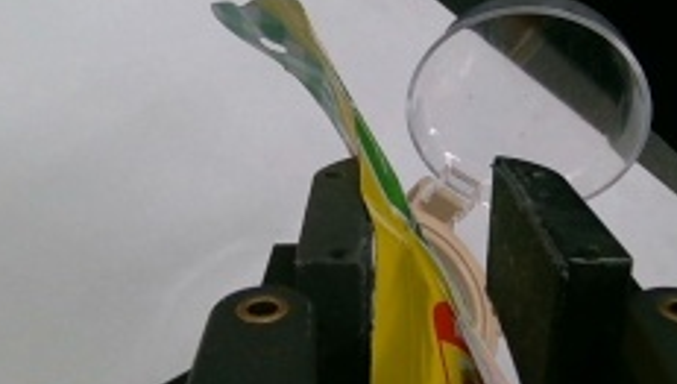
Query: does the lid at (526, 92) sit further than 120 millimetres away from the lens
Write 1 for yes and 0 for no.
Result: 1
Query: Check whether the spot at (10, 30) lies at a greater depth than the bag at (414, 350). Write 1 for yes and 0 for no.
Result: 1
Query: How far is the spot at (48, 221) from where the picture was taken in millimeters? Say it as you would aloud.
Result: two hundred ninety millimetres
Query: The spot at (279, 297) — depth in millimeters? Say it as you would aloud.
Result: seventy-seven millimetres
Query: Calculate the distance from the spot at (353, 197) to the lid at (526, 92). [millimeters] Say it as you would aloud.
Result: one hundred thirty-nine millimetres
